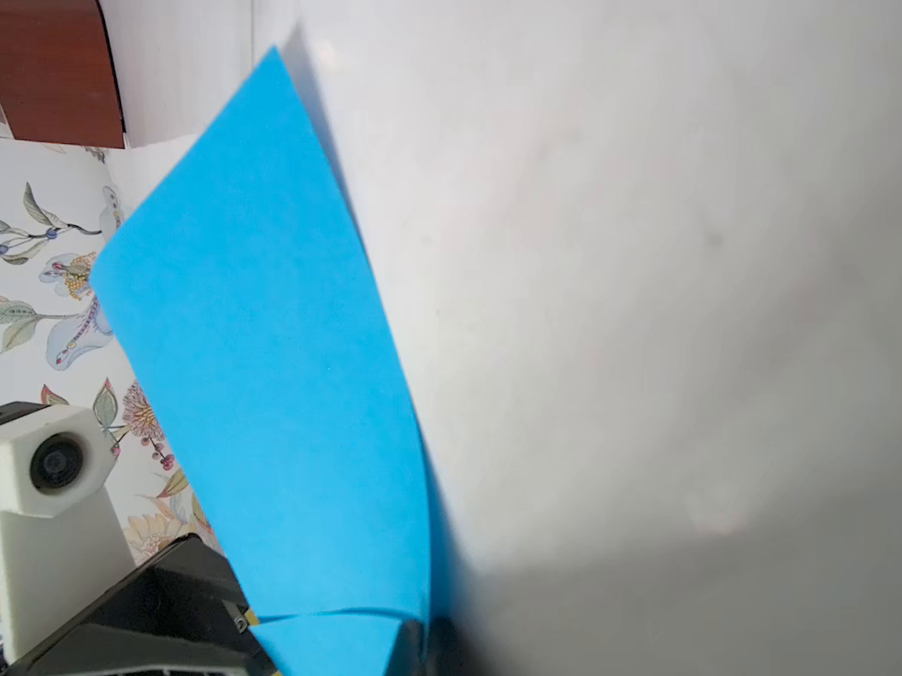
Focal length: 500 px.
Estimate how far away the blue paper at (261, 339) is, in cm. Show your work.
True size ~ 9.2 cm
Edge pixels: (181, 160), (382, 610)
Size in the image = sqrt((382 - 181)**2 + (610 - 160)**2) = 493 px
Distance = focal length * true size / size in the image = 500 * 9.2 / 493 = 9.3 cm
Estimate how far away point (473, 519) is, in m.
0.074
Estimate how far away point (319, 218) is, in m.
0.079
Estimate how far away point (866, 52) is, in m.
0.026
